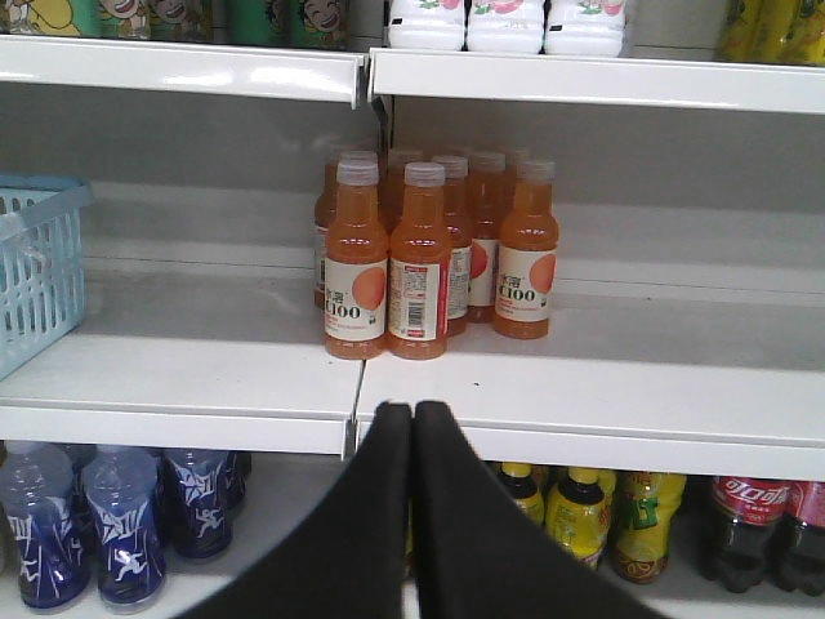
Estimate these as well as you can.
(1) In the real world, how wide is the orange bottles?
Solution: 0.059 m.
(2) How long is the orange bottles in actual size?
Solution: 0.199 m.
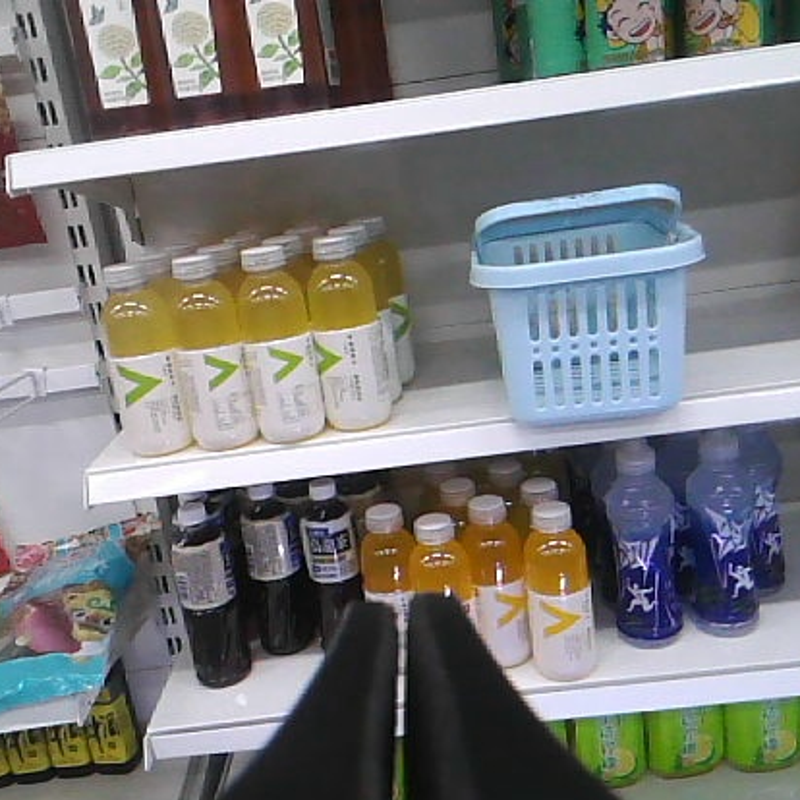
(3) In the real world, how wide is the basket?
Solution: 0.162 m.
